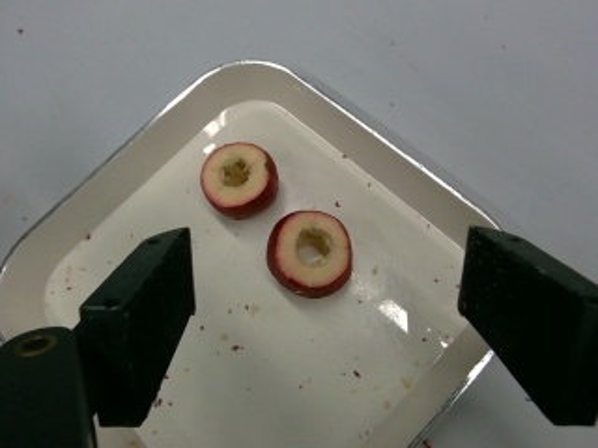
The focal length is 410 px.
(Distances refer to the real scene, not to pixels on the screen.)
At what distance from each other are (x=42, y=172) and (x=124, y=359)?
0.528 ft

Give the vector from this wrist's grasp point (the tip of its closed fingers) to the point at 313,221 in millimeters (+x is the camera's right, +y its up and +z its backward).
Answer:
(-2, 7, -26)

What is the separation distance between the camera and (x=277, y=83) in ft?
0.564

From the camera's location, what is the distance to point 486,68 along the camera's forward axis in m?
0.176

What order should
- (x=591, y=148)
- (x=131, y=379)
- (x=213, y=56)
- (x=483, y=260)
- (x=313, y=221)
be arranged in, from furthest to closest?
(x=213, y=56) > (x=591, y=148) > (x=313, y=221) > (x=483, y=260) > (x=131, y=379)

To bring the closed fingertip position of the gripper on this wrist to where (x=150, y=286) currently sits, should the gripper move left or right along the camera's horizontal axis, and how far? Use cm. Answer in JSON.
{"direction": "left", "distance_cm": 3.5}

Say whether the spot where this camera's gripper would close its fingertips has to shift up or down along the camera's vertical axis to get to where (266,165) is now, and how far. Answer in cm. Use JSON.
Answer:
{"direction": "up", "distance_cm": 2.8}

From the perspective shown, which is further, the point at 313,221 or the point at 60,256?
the point at 60,256

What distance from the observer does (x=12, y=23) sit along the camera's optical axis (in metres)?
0.227

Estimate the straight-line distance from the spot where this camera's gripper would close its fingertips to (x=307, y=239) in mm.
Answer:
29

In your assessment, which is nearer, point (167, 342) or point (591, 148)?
point (167, 342)

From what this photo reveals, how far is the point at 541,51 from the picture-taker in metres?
0.175

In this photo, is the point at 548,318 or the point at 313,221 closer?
the point at 548,318

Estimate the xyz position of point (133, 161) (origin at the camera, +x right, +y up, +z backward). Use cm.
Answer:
(-7.0, 2.7, -17.0)

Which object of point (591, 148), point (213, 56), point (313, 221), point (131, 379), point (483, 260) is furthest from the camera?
point (213, 56)

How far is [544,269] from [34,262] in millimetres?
176

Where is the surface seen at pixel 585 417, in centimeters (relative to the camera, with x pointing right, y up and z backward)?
(4.8, -3.2, -6.8)

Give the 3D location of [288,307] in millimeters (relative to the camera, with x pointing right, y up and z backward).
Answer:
(-4, -31, -150)

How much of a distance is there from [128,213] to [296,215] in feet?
0.262

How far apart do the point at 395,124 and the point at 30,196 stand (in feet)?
0.554

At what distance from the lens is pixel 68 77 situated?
0.207m

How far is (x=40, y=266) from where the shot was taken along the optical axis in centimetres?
16.5

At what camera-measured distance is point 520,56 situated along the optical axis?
176mm

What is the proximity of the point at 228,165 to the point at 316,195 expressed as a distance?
3.7cm

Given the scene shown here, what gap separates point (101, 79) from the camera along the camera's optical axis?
204 mm

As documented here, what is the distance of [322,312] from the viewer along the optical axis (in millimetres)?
148

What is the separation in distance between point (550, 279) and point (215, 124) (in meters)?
0.148
